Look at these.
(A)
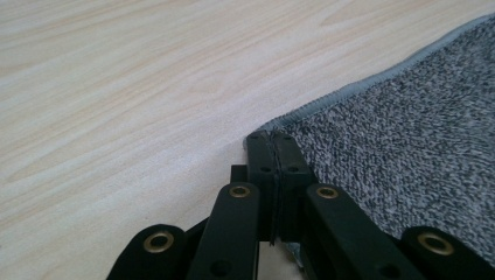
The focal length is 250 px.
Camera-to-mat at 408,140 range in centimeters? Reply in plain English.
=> The camera sees the mat at 408,140 at a depth of 10.3 cm.
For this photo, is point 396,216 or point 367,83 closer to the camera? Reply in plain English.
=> Out of point 396,216 and point 367,83, closest to the camera is point 396,216.
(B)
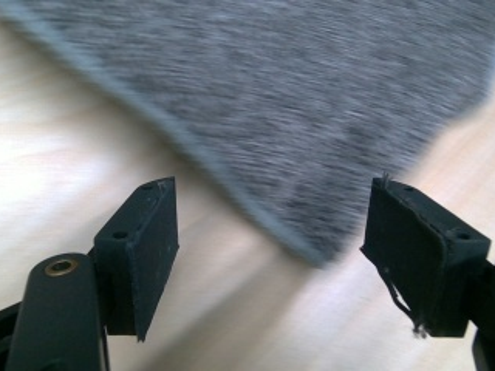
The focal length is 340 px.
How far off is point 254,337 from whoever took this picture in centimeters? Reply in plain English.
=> In this image, the depth of point 254,337 is roughly 11.2 cm.
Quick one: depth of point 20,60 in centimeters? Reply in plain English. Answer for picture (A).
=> The camera sees point 20,60 at a depth of 14.2 cm.
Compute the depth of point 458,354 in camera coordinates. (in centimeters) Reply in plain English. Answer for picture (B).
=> From the look of it, point 458,354 is 12.4 cm from the camera.
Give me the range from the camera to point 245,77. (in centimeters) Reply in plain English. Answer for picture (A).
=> In camera coordinates, point 245,77 has a depth of 13.6 cm.
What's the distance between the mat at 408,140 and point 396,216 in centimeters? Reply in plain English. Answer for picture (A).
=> As the crow flies, the mat at 408,140 to point 396,216 is 3.3 cm.
